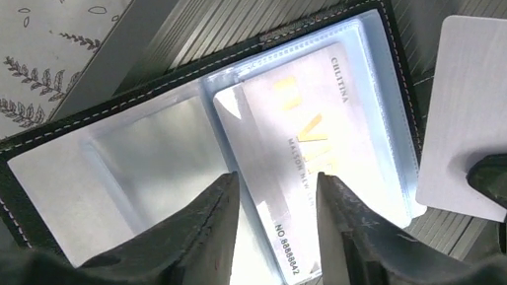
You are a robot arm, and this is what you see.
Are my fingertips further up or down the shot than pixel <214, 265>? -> The fingertips are further up in the shot.
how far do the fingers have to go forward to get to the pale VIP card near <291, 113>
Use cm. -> The pale VIP card near <291, 113>: 2.4 cm.
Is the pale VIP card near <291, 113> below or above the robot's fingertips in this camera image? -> The pale VIP card near <291, 113> appears above the robot's fingertips in the camera image.
